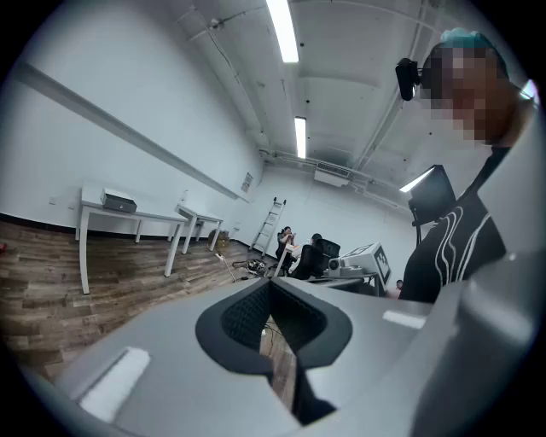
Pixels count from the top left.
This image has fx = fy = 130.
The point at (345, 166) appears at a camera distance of 3.26 meters.
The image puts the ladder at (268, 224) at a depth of 4.05 meters.
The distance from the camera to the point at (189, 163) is 1.83 meters.
